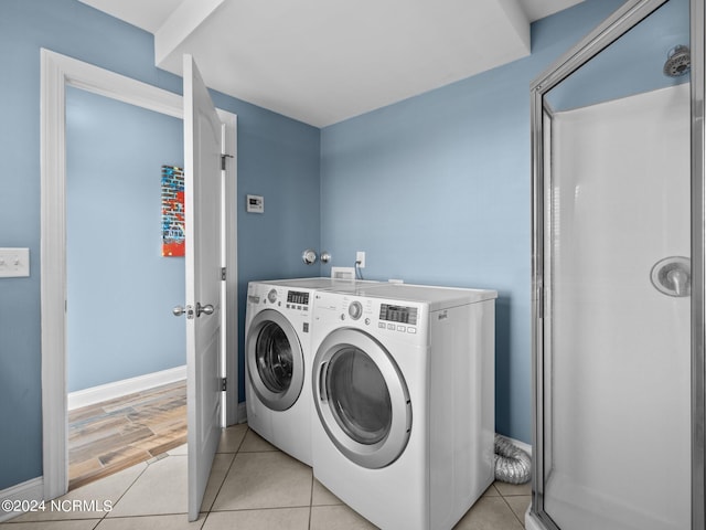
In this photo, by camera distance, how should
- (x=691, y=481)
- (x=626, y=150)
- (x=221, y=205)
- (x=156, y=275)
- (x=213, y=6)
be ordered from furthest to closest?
(x=156, y=275)
(x=221, y=205)
(x=213, y=6)
(x=626, y=150)
(x=691, y=481)

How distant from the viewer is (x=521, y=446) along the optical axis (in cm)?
181

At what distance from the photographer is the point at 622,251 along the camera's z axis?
116 centimetres

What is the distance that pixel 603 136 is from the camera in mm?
1240

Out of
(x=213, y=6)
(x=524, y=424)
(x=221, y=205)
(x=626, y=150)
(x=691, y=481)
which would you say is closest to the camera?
(x=691, y=481)

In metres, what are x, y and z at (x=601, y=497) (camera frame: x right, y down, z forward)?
(0.90, 0.84, 1.21)

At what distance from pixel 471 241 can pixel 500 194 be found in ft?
0.98

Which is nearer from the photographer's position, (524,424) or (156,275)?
(524,424)

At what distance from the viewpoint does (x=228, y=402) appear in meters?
2.25

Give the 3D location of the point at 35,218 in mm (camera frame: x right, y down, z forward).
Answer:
(-1409, -208, 1488)

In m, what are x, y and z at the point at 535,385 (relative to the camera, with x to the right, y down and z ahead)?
(0.72, 0.48, 1.33)

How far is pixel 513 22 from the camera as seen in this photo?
1.54m

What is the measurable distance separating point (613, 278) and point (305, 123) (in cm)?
238

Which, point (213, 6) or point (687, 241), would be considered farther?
point (213, 6)

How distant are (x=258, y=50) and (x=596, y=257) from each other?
6.10 ft

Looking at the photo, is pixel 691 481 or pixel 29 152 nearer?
pixel 691 481

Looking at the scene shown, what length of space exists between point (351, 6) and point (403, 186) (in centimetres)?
109

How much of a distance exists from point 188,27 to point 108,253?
1947 millimetres

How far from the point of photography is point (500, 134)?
6.11ft

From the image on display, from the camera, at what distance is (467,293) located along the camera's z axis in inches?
60.9

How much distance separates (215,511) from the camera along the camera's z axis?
1494 mm

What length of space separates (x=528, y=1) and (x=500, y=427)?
7.15ft

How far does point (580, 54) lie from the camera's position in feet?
3.56
